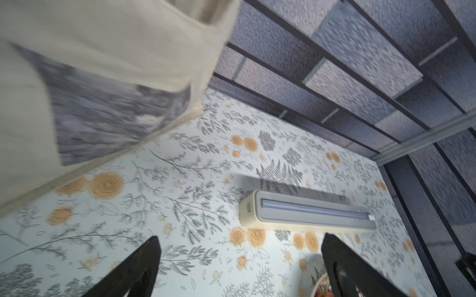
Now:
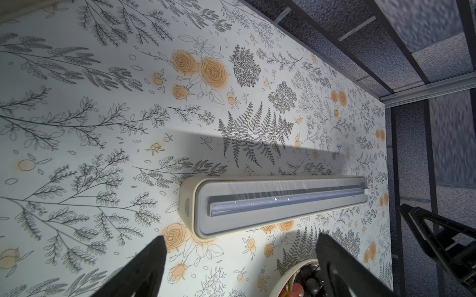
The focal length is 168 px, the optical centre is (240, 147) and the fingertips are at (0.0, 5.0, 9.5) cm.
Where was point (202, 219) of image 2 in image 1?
[259, 209]
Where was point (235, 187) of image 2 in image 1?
[273, 196]
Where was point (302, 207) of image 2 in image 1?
[318, 218]
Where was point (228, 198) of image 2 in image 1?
[271, 200]
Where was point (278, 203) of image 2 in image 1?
[301, 210]
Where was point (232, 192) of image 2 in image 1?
[273, 198]
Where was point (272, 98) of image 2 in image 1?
[285, 157]
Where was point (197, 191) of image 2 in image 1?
[255, 194]
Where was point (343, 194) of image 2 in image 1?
[350, 216]
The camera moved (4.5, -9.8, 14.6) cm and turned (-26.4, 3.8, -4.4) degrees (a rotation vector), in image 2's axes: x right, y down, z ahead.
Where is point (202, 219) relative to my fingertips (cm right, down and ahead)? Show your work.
Match in image 1: (259, 209)
Lens distortion: small
Without the rotation = (259, 209) rotated by (26.4, -3.8, 4.4) degrees = (245, 130)
Shift in y = 130 - 219 = -89 px
Pixels from centre = 130 - 147 = -17 px
Depth = (focal length * move down - pixels from centre * move ahead) / shift = (168 * (-9.8) - (-17) * 14.6) / (-89) = (-1646.4 - (-248.2)) / (-89) = -1398.2 / (-89) = 15.7 cm
Right of the camera ~ -3.5 cm
Down from the camera ~ 6.3 cm
From the fingertips = (right, down, depth) - fingertips = (-3.5, 6.3, 15.7) - (0.0, 5.0, 9.5) = (-3.5, 1.3, 6.2) cm
Would closing now pinch that exact spot? no
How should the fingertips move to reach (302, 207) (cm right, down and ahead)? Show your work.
Match in image 1: (318, 218)
Lens distortion: small
Without the rotation = (318, 218) rotated by (26.4, -3.8, 4.4) degrees = (297, 141)
Shift in y = 141 - 207 = -66 px
Pixels from centre = 141 - 147 = -6 px
Depth = (focal length * move down - pixels from centre * move ahead) / shift = (168 * (-9.8) - (-6) * 14.6) / (-66) = (-1646.4 - (-87.6)) / (-66) = -1558.8 / (-66) = 23.6 cm
Right of the camera ~ 8.7 cm
Down from the camera ~ 7.9 cm
From the fingertips = (right, down, depth) - fingertips = (8.7, 7.9, 23.6) - (0.0, 5.0, 9.5) = (8.7, 2.9, 14.1) cm
Would closing now pinch that exact spot? no
